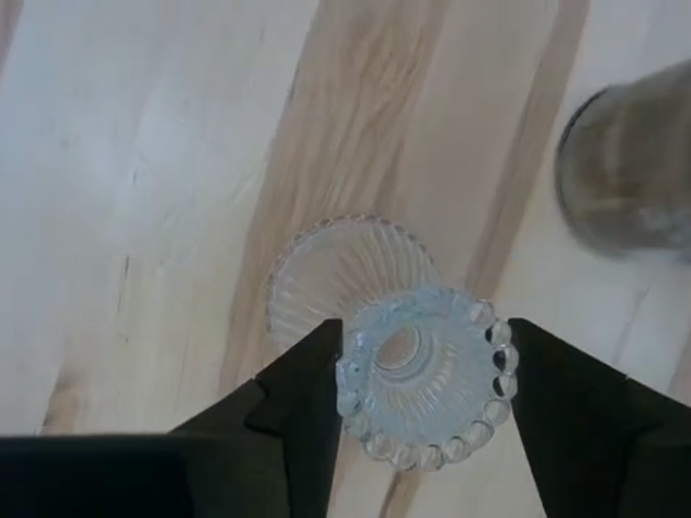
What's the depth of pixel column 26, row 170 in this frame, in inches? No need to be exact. 7 inches
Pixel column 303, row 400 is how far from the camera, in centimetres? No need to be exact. 7 centimetres
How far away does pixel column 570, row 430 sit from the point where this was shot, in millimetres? 71 millimetres
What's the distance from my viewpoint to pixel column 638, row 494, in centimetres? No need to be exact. 5 centimetres
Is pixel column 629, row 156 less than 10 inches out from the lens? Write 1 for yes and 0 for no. 1
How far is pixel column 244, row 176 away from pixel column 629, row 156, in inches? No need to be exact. 5 inches
